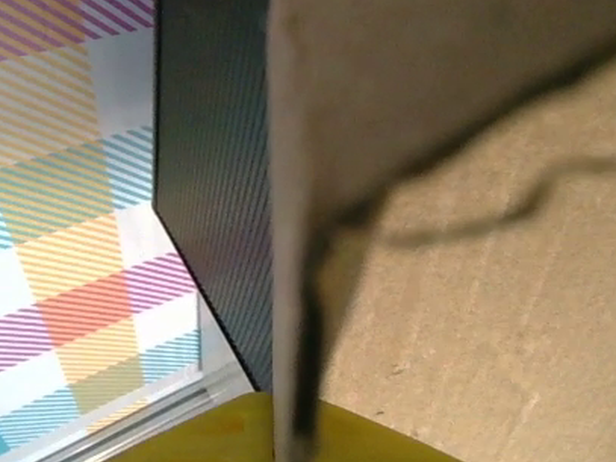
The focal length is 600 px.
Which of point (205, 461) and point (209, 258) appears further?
point (209, 258)

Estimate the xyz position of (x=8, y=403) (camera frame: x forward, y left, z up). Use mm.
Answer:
(638, 329, -189)

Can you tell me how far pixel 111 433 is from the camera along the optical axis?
0.81 metres

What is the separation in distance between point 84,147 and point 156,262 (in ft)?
0.61

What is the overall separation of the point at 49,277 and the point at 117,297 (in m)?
0.09

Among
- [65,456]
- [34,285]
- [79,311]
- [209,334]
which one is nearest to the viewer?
[34,285]

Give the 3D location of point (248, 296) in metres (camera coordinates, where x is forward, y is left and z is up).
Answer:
(0.322, 0.032, -0.035)

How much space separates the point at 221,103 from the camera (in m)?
0.26

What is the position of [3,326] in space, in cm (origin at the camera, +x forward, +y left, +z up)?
(54.4, 28.6, -9.0)

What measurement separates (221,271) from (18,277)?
0.858 ft

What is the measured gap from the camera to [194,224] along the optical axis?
360mm

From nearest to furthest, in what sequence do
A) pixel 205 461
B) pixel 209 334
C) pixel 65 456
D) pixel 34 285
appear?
pixel 205 461 < pixel 34 285 < pixel 209 334 < pixel 65 456

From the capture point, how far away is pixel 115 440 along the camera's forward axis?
0.81 m

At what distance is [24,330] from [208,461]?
56.7 cm

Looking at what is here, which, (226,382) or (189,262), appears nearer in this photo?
(189,262)

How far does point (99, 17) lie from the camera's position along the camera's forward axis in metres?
0.38

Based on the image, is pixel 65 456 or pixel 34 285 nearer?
pixel 34 285

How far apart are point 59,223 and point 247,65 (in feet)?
1.09

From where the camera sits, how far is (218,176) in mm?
295

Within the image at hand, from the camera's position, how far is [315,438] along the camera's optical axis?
0.08m

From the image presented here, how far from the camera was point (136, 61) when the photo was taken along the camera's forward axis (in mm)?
420

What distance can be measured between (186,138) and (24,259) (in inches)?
10.58

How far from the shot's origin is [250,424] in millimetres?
81
